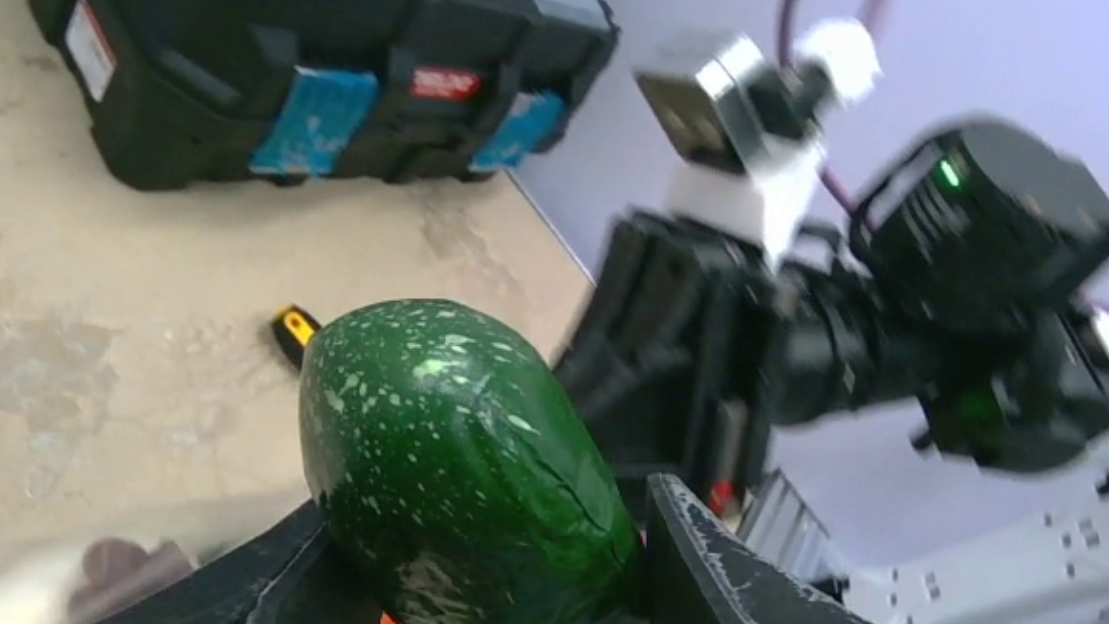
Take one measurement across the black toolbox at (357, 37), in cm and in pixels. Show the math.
Physical span: about 43.7 cm
Opposite edges: (44, 37), (616, 37)
Span in the image = 616 - 44 = 572 px
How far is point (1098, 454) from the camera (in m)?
0.375
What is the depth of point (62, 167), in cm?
53.0
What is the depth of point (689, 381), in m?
0.270
